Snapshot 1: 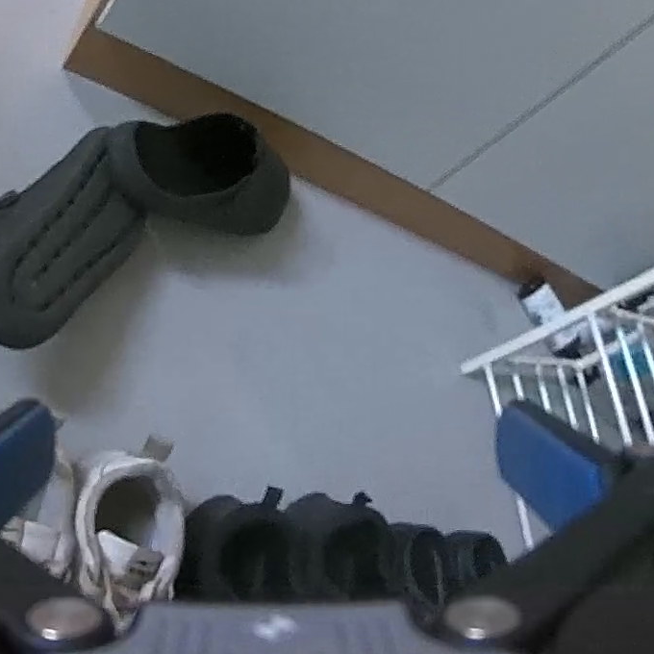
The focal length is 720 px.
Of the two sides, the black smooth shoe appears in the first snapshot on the left.
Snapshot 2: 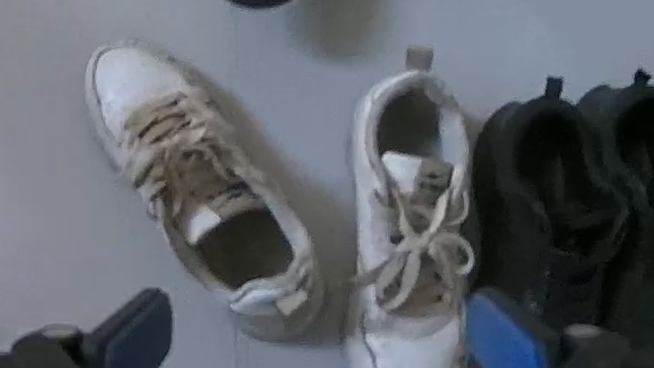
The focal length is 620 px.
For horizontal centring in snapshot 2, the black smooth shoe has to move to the left.
